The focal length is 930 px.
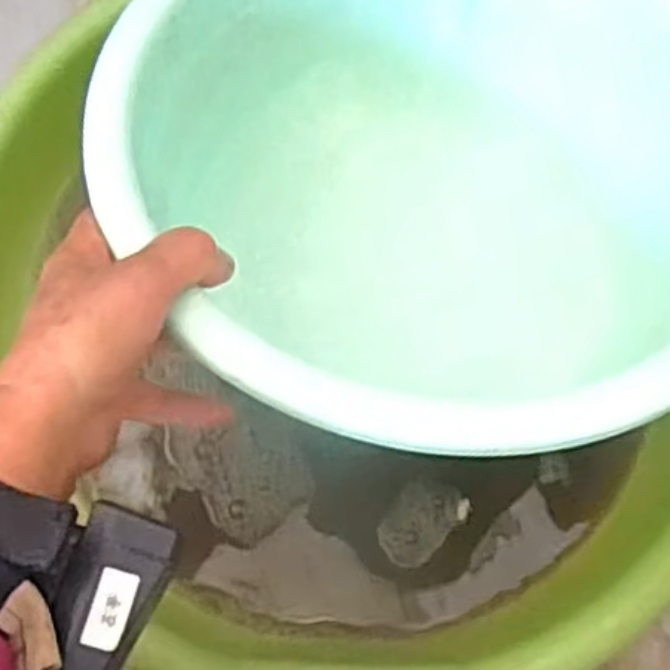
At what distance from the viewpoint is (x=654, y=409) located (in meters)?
0.353

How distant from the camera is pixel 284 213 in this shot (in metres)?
0.524

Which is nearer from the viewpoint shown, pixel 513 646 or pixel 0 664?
pixel 0 664

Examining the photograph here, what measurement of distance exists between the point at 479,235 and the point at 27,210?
252 mm

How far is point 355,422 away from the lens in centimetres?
34.9

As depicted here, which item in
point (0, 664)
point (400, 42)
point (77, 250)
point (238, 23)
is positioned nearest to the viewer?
point (0, 664)

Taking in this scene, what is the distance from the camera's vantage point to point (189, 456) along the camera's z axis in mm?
530

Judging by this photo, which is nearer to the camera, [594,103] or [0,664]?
[0,664]

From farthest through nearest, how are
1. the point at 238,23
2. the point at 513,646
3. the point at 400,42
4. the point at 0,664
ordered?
1. the point at 400,42
2. the point at 238,23
3. the point at 513,646
4. the point at 0,664

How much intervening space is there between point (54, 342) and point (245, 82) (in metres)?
0.248

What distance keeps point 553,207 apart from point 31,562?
35.3 cm

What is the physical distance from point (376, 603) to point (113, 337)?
371mm

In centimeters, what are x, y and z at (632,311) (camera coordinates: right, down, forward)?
(15.4, -1.3, 49.3)

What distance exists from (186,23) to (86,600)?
27.8 centimetres

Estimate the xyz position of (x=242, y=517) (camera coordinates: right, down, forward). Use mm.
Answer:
(-51, 101, 519)

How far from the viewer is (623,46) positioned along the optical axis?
484 millimetres

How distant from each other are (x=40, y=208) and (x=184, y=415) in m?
0.175

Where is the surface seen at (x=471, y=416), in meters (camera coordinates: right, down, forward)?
(0.051, 0.031, 0.356)

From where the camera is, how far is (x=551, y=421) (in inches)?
13.99

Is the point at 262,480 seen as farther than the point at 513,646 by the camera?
Yes

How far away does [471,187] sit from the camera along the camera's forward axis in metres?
0.529

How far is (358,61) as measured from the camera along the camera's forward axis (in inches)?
21.21

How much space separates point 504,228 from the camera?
524 millimetres
